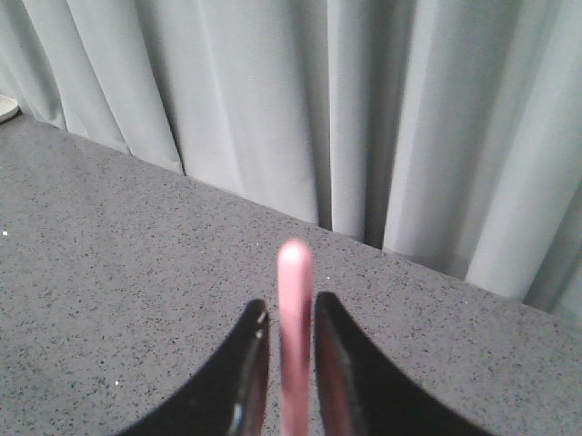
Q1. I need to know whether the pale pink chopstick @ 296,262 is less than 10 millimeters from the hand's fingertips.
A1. Nope.

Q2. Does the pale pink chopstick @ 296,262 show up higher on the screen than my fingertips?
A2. Yep.

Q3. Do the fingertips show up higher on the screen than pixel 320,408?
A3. Yep.

